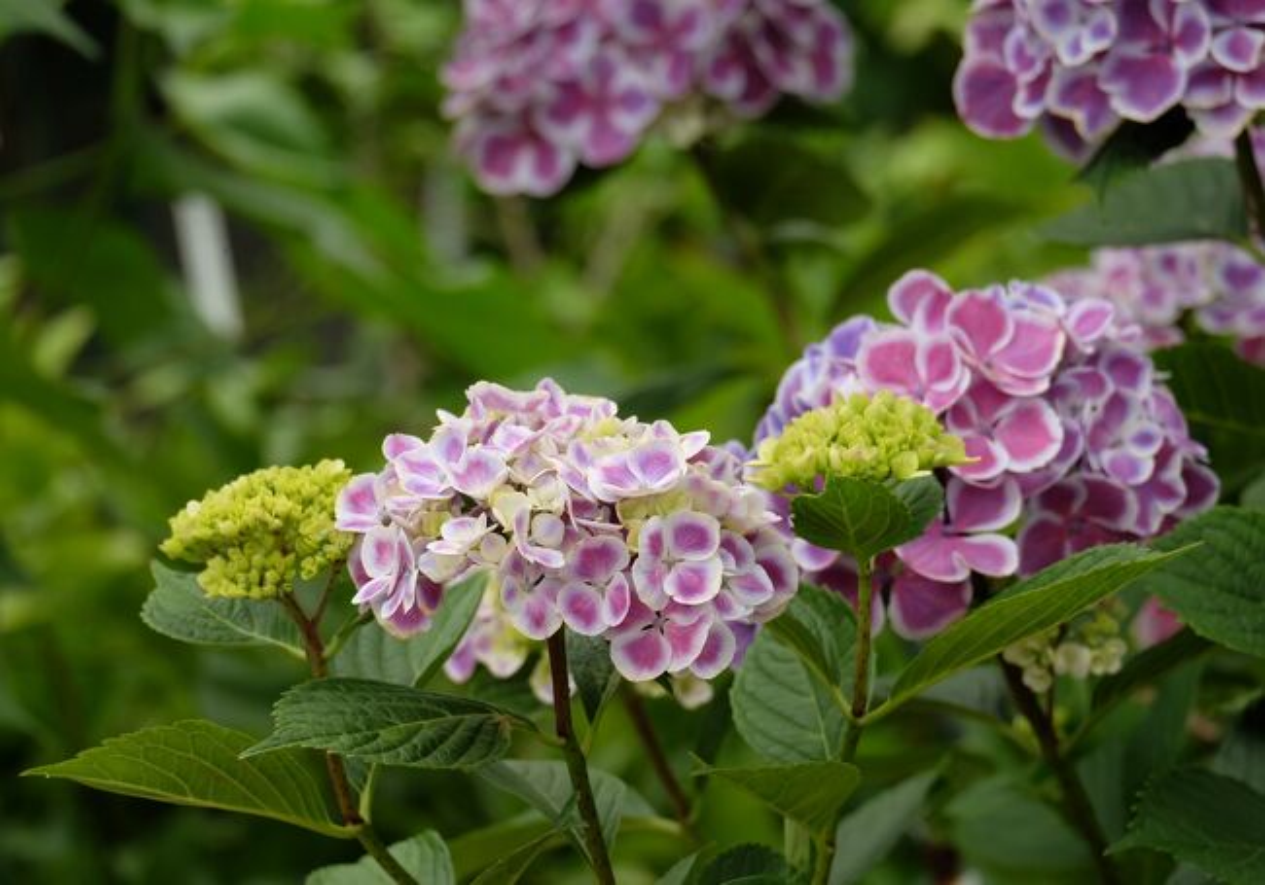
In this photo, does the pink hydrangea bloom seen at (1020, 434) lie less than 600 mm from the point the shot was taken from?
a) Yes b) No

b) No

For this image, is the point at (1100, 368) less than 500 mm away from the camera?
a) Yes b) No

b) No

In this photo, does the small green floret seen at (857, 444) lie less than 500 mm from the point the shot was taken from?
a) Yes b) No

b) No

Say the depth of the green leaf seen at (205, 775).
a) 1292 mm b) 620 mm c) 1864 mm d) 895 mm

d) 895 mm

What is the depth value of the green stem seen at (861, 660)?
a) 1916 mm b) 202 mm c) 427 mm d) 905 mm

d) 905 mm

